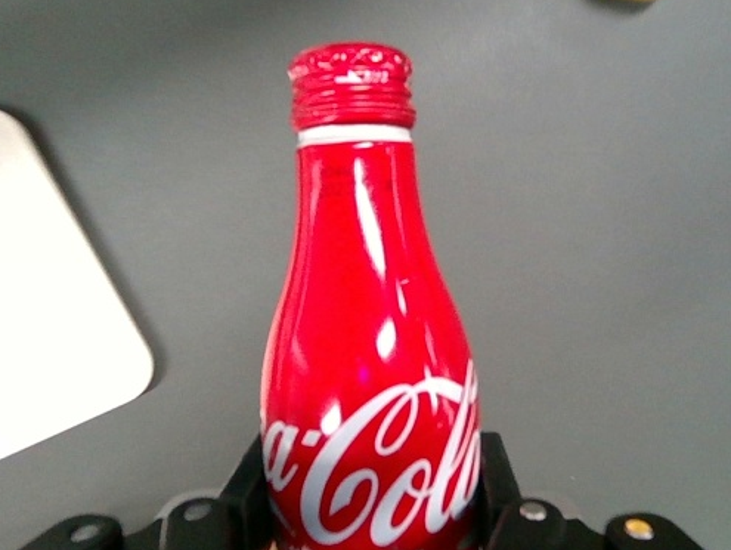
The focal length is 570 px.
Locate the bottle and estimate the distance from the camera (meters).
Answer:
[368, 396], 0.110 meters

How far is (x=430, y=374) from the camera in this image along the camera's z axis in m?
0.113

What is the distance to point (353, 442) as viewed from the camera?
0.110m

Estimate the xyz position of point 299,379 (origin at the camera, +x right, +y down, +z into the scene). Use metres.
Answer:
(-0.013, 0.021, 0.116)

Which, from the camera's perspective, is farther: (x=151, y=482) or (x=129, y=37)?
(x=151, y=482)

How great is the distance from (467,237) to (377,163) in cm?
39.2

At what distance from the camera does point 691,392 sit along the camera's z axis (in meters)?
0.535

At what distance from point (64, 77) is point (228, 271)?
0.653ft

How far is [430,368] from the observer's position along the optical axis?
114mm

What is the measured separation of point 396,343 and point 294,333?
0.022 m

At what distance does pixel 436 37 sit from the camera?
0.465m

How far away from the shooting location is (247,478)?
0.416 ft

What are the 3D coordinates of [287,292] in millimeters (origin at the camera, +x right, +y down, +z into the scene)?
(-17, 4, 126)

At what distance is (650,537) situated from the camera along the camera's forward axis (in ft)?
0.308

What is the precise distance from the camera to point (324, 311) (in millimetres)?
116

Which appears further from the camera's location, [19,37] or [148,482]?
[148,482]

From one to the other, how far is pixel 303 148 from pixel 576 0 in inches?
17.28

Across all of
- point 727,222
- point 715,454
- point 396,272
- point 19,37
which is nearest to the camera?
point 396,272
